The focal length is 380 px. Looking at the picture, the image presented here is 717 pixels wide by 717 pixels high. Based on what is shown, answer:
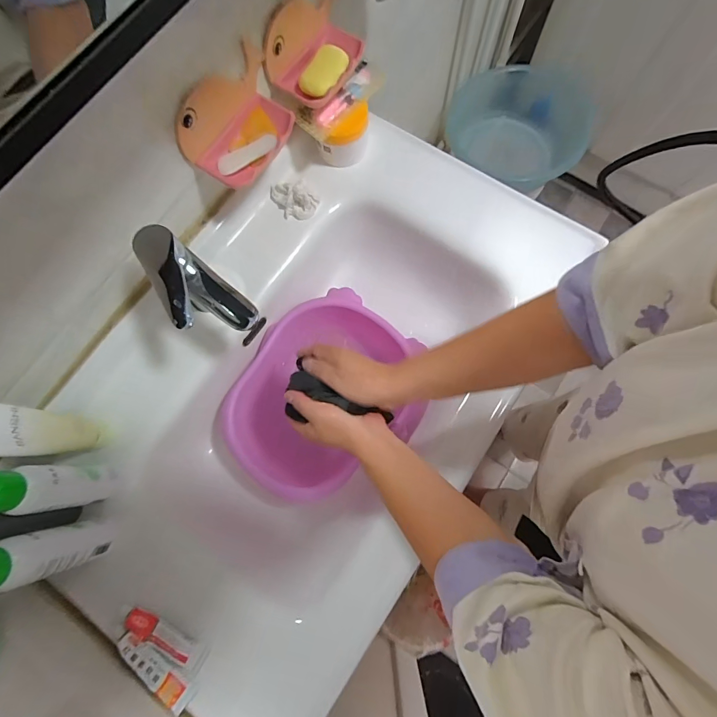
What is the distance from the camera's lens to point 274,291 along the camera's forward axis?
0.587m

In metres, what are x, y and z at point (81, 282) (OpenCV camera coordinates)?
(-0.311, -0.086, 0.426)

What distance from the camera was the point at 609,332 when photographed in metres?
0.300

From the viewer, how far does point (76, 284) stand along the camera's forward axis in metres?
0.422

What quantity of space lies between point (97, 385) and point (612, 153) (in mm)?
1418

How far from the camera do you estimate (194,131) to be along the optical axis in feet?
1.439

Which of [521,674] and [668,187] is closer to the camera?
[521,674]

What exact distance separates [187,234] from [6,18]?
11.49 inches

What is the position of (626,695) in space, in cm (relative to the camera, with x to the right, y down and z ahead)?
(13.5, 17.0, 19.1)

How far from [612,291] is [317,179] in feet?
1.491

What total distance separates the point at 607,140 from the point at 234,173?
113.9cm

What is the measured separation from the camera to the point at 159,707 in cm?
40.0

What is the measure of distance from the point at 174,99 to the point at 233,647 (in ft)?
2.040

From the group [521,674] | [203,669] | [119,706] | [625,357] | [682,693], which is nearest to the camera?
[682,693]

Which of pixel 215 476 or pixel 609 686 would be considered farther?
pixel 215 476

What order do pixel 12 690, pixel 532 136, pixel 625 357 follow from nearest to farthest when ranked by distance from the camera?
1. pixel 625 357
2. pixel 12 690
3. pixel 532 136

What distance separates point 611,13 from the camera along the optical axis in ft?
2.957

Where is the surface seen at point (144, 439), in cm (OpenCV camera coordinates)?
(-29.4, 11.2, 52.1)

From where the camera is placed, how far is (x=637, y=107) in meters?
0.994

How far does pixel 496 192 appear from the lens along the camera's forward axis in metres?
0.560

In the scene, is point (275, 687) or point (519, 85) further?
point (519, 85)

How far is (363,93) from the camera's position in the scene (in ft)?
1.754

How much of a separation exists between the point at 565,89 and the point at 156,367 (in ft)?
3.975
